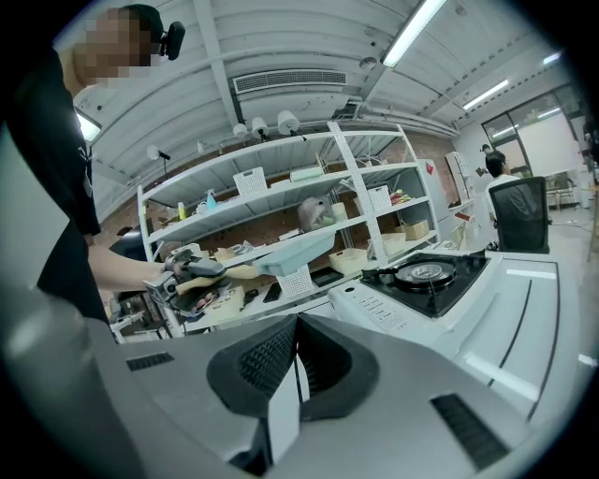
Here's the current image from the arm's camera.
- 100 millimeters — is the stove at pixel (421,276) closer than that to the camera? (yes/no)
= No
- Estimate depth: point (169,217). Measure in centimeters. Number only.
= 105
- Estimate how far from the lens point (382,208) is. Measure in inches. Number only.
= 49
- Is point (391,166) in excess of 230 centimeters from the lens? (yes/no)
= No
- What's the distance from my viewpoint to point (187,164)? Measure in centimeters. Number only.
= 153
